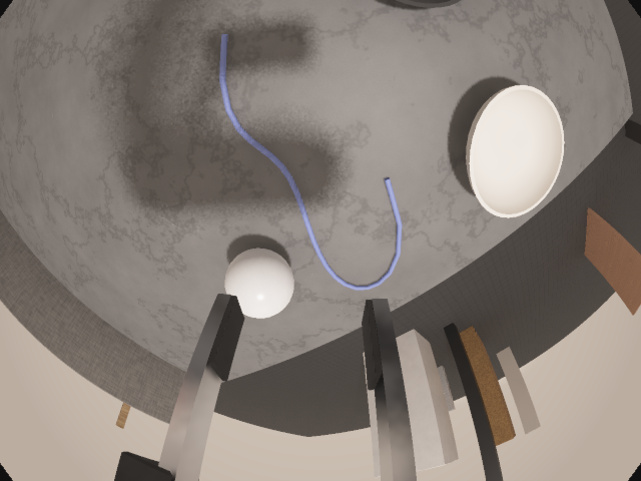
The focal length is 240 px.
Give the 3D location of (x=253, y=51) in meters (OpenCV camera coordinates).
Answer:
(-0.042, -0.119, 0.117)

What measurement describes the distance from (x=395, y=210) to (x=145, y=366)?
54.5 centimetres

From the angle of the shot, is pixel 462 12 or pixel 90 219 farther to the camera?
pixel 90 219

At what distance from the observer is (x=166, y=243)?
203mm

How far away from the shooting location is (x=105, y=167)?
0.15 m

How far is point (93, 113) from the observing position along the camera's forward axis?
0.12 m

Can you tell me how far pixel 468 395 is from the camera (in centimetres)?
115.1

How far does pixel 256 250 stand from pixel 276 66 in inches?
5.21

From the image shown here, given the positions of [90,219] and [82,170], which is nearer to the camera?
[82,170]

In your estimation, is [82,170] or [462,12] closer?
[462,12]

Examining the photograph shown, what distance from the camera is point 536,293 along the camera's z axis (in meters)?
1.48

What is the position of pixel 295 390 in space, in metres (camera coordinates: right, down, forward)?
(-0.274, 1.671, 2.347)

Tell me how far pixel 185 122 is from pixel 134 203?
98mm

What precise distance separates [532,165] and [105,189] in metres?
0.39

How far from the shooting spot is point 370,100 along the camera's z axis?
0.14 m

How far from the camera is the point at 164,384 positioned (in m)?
0.38

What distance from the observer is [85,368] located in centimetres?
25.6
